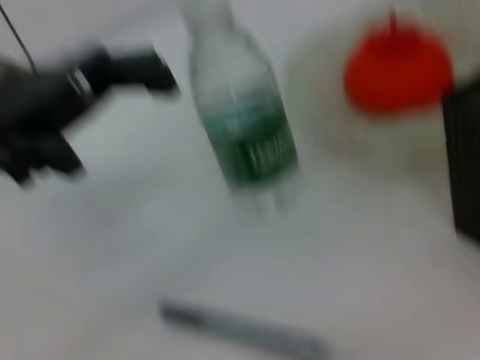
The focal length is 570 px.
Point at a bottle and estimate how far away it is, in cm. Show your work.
Position in the image: (245, 125)
Opposite edges: (198, 113), (277, 87)
Size in pixels = sqrt((277 - 198)^2 + (113 - 87)^2) = 83 px
Actual size: about 5.7 cm
Depth = focal length * actual size / size in pixels = 570 * 5.7 / 83 = 39.1 cm
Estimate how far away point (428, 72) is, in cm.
45.6
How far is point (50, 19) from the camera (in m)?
0.854
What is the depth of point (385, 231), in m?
0.377
